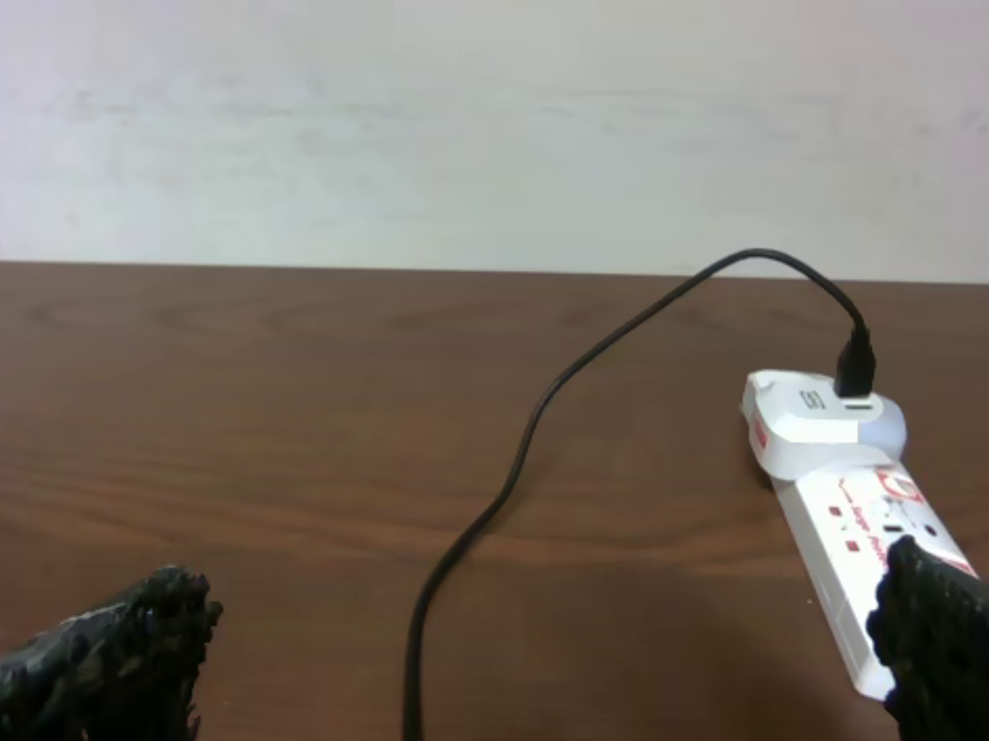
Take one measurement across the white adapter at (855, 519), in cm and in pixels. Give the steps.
True size ~ 6.5 cm
Endpoints: (798, 544), (918, 492)
Size in pixels = sqrt((918 - 798)**2 + (544 - 492)**2) = 131 px
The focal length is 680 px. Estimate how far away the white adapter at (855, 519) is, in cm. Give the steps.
Depth = focal length * true size / size in pixels = 680 * 6.5 / 131 = 33.7 cm
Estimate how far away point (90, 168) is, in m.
0.593
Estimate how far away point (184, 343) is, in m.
0.508
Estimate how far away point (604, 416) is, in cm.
42.7
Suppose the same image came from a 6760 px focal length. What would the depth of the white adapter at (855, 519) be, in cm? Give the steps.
Depth = focal length * true size / size in pixels = 6760 * 6.5 / 131 = 335.4 cm
